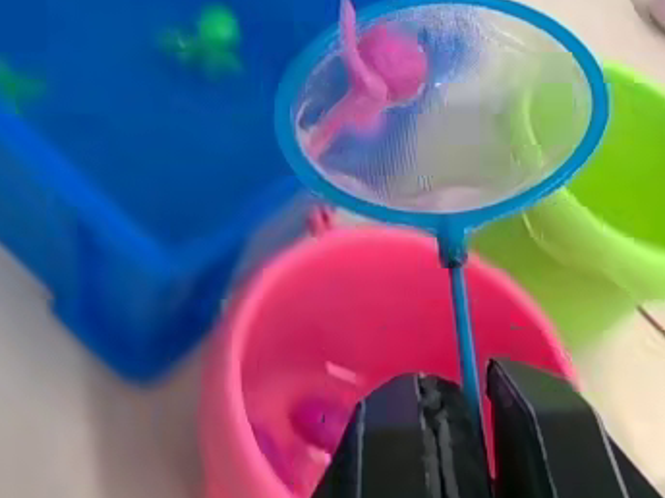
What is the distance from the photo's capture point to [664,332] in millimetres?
371

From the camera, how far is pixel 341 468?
6.9cm

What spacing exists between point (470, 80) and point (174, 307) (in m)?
0.114

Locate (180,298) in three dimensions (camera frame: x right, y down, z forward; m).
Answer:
(-0.044, 0.015, 0.230)

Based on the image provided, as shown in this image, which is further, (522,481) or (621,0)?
(621,0)

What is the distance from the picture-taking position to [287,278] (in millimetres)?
221

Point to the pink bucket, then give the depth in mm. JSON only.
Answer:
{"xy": [283, 398], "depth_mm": 251}

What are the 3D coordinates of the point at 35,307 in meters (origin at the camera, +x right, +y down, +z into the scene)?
(-0.101, 0.021, 0.271)

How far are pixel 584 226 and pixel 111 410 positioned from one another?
0.171 meters

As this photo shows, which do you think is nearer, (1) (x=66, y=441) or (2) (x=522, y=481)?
(2) (x=522, y=481)

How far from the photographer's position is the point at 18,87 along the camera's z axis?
0.305 metres

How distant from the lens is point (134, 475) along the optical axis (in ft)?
0.809

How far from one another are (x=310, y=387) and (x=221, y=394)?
0.219 ft

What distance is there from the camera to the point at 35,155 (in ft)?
0.740

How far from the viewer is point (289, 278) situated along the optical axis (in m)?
0.222

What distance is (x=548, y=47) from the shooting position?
17.1 centimetres

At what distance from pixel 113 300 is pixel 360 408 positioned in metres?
0.175

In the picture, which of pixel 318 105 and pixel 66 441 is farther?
pixel 66 441
